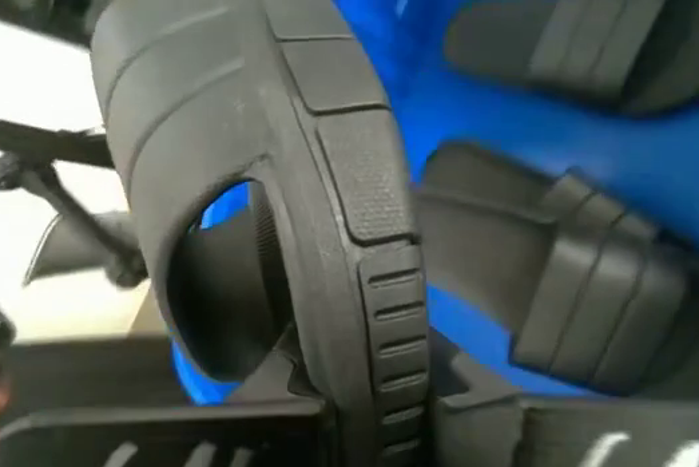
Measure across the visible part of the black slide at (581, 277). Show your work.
Actual size ≈ 13.5 cm
Opposite edges: (551, 375), (607, 194)
Size in the image = √((607 − 551)² + (375 − 194)²) = 189 px
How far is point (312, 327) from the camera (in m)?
0.066
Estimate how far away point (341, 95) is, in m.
0.069
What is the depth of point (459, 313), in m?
0.423
